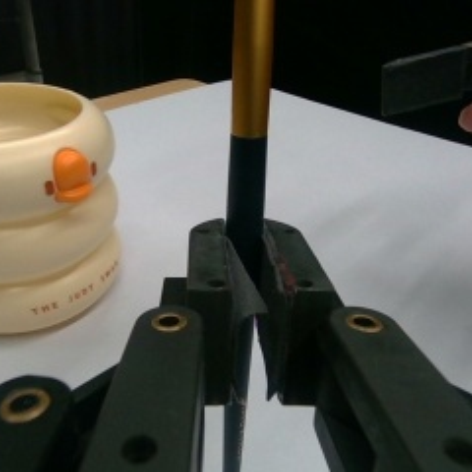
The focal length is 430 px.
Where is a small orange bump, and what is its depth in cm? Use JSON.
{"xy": [71, 170], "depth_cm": 16.9}
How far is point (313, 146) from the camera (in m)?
0.43
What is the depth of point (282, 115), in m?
0.51
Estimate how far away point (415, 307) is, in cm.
24.8
